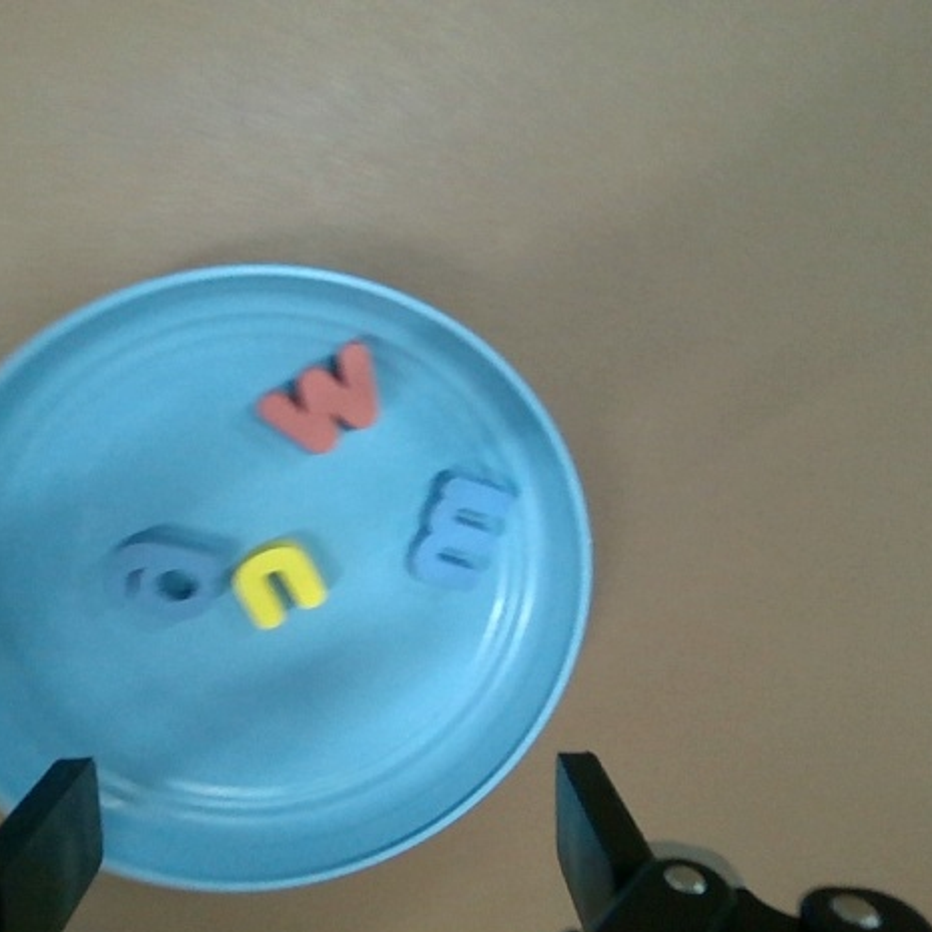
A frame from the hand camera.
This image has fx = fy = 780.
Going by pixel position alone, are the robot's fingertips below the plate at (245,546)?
Yep.
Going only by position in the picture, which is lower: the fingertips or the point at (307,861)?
In the picture, the point at (307,861) appears lower than the fingertips.
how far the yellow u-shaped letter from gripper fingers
About 8.6 cm.
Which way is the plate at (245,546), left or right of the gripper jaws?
Looks like left.
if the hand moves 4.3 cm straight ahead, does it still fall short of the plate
yep
